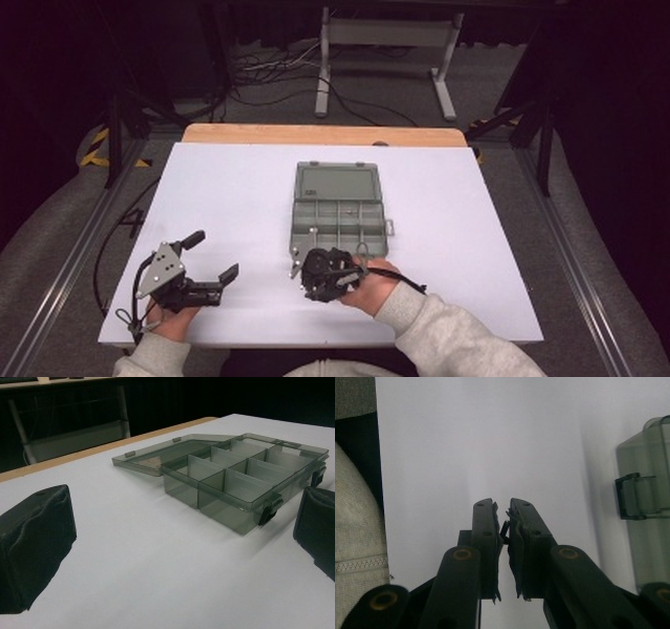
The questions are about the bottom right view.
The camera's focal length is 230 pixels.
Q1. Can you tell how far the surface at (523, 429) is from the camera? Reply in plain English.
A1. Close to 160 millimetres.

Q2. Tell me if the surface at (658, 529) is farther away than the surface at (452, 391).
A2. no

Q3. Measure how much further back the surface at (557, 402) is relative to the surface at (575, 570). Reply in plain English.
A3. I'd say 98 millimetres.

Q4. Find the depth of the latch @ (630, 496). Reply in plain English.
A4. 137 millimetres or so.

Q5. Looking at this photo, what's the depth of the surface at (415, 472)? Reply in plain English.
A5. Somewhere near 151 millimetres.

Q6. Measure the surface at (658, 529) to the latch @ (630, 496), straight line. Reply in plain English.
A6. Close to 22 millimetres.

